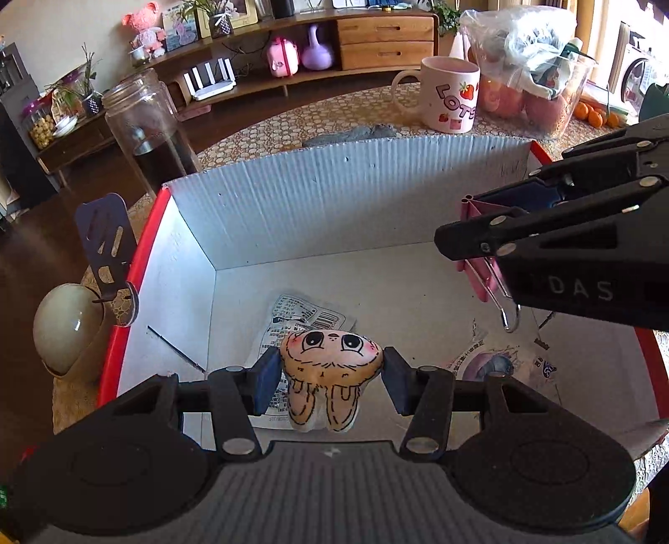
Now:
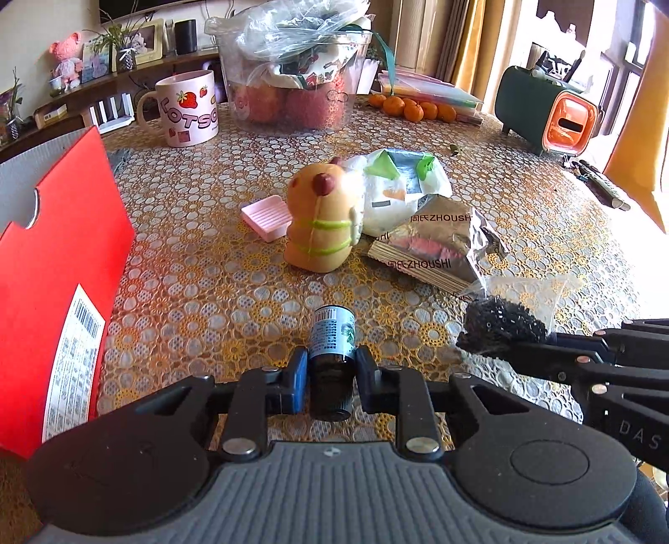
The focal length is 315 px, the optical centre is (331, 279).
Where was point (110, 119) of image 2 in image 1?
[206, 85]
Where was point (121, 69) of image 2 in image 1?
[217, 34]
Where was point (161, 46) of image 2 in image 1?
[254, 10]
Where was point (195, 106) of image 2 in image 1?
[471, 98]
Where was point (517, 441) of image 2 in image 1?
on the gripper
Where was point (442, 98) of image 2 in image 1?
[610, 107]
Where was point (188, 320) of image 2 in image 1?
hidden
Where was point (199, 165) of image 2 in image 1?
hidden
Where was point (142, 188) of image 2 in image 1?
hidden
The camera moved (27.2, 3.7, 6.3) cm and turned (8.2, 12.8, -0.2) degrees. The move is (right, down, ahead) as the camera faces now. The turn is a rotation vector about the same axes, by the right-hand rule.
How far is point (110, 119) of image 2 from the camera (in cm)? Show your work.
In image 1: (206, 85)
Lens distortion: too large to triangulate
Depth ~ 129.5 cm
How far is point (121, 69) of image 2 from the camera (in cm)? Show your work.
In image 1: (217, 34)
Lens distortion: too large to triangulate
Depth ~ 107.0 cm
